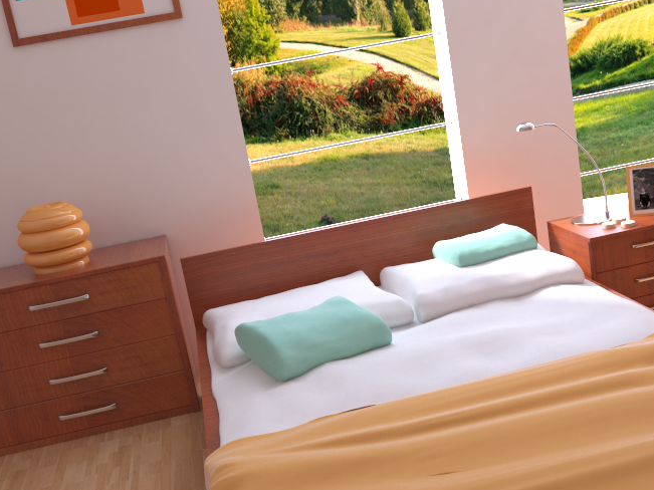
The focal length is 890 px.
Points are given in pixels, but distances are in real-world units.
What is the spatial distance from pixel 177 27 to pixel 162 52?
4.4 inches

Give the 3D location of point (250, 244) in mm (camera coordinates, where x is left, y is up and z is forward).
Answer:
(295, 1, 3444)

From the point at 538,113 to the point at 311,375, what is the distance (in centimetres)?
178

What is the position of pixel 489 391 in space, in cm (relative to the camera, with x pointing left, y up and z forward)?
(-41, -37, 224)

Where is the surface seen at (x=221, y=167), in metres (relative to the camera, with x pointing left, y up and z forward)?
(0.43, 0.31, 3.62)

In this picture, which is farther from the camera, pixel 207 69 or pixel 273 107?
pixel 273 107

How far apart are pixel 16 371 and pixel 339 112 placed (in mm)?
3097

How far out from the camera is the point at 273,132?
5.71 metres

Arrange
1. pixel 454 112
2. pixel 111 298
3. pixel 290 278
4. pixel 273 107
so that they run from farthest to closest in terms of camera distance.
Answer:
pixel 273 107
pixel 454 112
pixel 290 278
pixel 111 298

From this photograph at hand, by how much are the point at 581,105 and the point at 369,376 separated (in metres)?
3.80

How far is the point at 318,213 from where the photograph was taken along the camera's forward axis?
5.86 m

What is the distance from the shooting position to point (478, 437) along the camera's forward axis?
79.3 inches

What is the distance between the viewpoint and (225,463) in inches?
82.0

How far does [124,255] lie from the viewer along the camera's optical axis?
336 cm

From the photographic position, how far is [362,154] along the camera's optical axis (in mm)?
5837

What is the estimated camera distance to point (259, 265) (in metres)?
3.47

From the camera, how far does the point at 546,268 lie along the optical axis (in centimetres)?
308

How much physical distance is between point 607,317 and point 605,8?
350cm

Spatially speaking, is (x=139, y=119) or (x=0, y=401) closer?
(x=0, y=401)

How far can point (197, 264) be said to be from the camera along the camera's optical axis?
11.2ft

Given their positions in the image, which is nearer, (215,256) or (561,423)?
(561,423)

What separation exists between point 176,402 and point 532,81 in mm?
1969

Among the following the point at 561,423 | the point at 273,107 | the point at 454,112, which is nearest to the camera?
the point at 561,423
